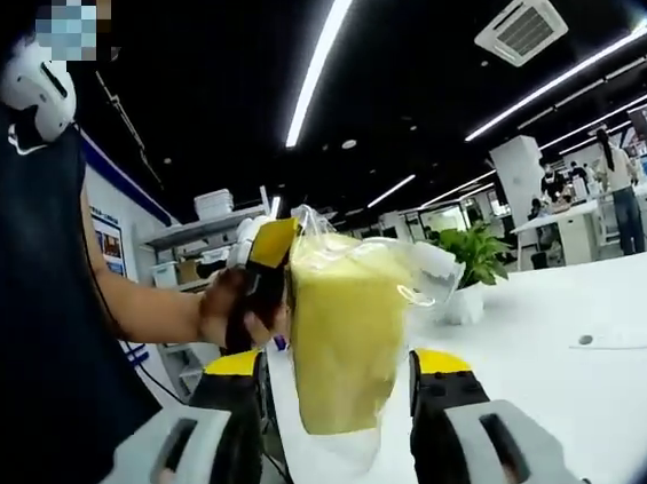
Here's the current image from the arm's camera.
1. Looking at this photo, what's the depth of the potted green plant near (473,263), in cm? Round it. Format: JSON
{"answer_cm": 62}
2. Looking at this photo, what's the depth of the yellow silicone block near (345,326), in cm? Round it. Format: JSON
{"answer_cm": 7}
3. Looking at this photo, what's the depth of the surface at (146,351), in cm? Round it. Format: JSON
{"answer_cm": 164}
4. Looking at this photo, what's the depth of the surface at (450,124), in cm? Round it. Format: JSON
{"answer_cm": 323}
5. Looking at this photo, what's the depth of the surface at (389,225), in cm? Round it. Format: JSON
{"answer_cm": 556}
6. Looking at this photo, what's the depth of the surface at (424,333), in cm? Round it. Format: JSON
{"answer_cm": 73}
